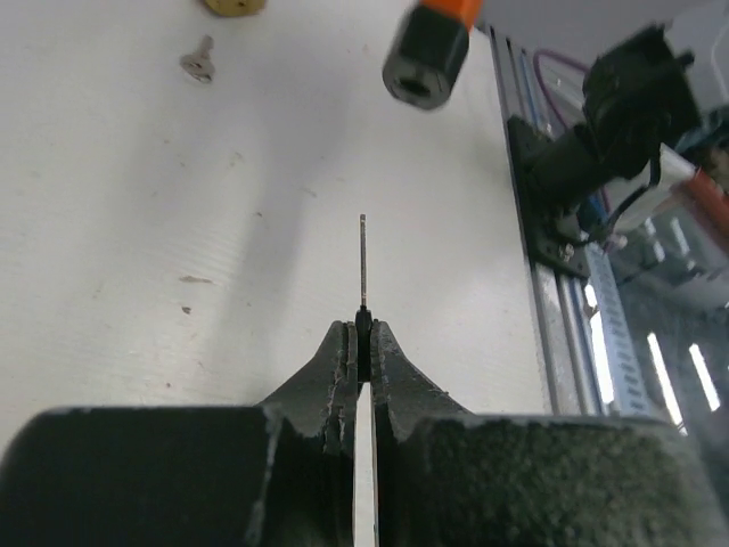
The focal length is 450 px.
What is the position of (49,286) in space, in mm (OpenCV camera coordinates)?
(-128, 3, 179)

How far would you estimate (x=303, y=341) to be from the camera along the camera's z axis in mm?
227

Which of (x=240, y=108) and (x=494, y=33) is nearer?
(x=240, y=108)

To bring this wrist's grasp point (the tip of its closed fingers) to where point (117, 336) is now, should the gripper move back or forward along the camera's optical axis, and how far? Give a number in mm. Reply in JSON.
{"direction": "forward", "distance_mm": 34}

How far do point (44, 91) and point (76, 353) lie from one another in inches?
5.50

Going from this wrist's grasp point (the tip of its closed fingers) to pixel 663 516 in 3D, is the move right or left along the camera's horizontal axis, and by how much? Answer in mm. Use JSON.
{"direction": "right", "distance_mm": 20}

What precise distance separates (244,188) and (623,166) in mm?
307

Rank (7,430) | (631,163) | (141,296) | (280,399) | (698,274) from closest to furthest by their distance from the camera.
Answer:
(280,399), (7,430), (141,296), (631,163), (698,274)

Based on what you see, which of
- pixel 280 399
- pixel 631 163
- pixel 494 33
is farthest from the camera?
pixel 494 33

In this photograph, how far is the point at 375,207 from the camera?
30.3 centimetres

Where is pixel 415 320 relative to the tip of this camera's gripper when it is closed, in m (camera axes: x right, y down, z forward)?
(0.030, 0.008, 0.122)

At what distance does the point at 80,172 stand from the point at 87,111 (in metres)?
0.041

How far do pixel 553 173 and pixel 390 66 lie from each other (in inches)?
12.48

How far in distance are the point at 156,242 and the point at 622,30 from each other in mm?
682

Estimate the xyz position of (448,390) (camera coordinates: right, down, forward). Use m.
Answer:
(0.048, 0.065, 0.259)

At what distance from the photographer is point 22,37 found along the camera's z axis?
0.229 metres

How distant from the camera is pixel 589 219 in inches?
17.71

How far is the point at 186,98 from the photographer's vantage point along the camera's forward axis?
265mm

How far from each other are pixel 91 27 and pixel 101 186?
0.114 metres

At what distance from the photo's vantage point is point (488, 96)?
482 mm

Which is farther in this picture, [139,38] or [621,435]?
[139,38]

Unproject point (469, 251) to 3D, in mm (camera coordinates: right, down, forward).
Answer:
(78, -20, 334)

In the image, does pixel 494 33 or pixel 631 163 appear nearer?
pixel 631 163

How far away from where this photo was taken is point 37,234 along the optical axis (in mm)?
187

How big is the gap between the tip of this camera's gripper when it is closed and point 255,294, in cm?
9.5

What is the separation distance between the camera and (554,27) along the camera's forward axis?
2.008 feet

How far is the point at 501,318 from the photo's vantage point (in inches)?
12.40
